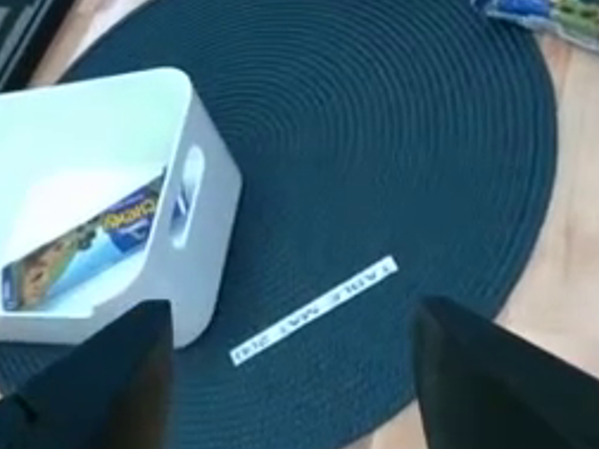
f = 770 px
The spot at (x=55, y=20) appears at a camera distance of 62.3 centimeters.
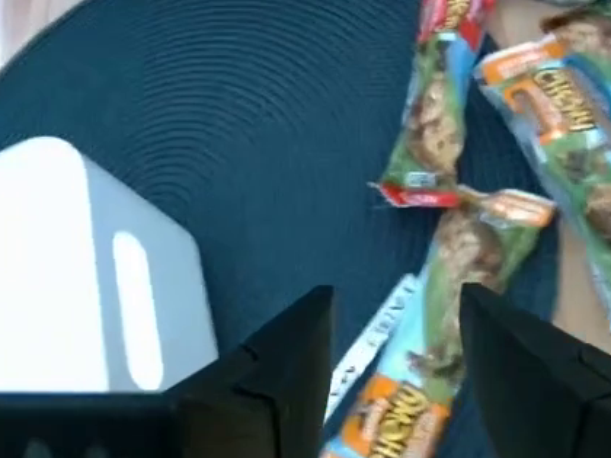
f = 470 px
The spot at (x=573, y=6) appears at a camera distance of 20.7 centimeters.
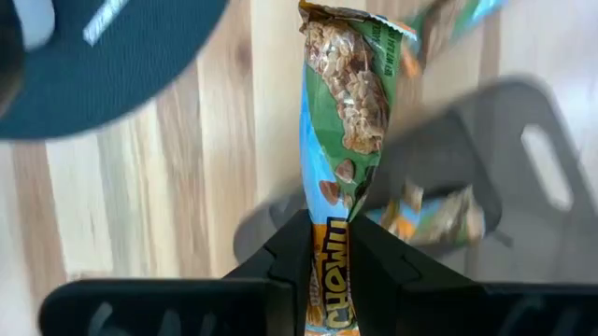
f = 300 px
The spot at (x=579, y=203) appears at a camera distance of 25.5 centimeters.
